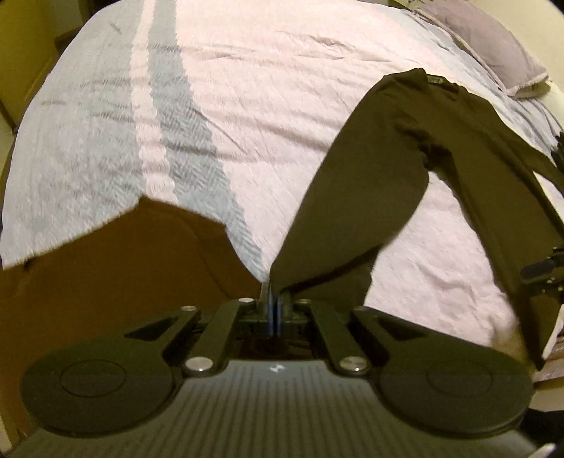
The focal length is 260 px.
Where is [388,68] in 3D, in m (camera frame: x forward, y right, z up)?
(0.471, 0.239, 0.372)

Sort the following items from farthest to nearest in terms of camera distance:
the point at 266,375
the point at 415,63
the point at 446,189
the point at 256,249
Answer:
the point at 415,63 > the point at 446,189 > the point at 256,249 > the point at 266,375

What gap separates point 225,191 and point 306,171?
10.5 centimetres

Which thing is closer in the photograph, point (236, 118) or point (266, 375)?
point (266, 375)

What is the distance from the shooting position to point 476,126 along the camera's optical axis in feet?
1.48

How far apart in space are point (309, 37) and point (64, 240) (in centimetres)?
58.7

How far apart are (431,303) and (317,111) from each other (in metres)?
0.31

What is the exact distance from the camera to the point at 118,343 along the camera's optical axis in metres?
0.06

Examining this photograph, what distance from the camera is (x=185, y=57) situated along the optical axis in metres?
0.36

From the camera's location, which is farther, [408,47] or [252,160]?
[408,47]

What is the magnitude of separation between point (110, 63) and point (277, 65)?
318mm

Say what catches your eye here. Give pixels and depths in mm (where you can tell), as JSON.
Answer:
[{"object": "bedspread", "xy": [247, 106], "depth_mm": 343}, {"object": "mauve pillow", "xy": [494, 46]}, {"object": "brown garment", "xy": [106, 264]}]

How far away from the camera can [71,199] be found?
244mm

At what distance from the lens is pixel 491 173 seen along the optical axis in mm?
402

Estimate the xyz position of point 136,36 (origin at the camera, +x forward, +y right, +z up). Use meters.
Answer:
(0.371, -0.310, 0.419)

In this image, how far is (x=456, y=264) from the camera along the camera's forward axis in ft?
1.04

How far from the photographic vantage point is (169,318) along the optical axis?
8.9cm

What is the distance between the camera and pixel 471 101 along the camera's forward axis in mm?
500
